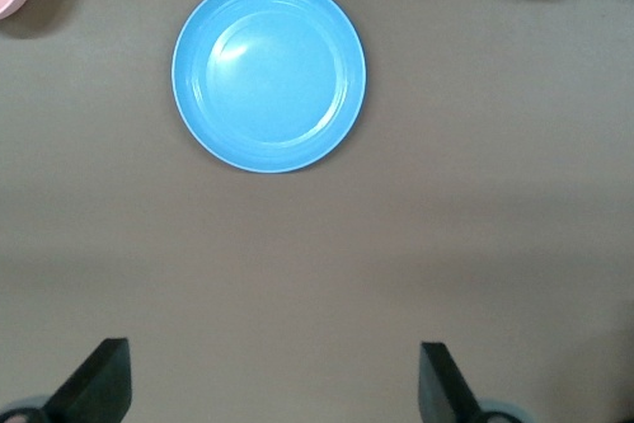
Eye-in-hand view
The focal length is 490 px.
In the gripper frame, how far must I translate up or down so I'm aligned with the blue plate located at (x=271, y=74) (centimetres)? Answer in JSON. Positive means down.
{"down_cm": -12.4}

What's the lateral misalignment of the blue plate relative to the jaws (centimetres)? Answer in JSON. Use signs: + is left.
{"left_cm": 2.9}

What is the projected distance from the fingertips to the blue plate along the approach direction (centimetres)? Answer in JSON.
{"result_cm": 37.4}

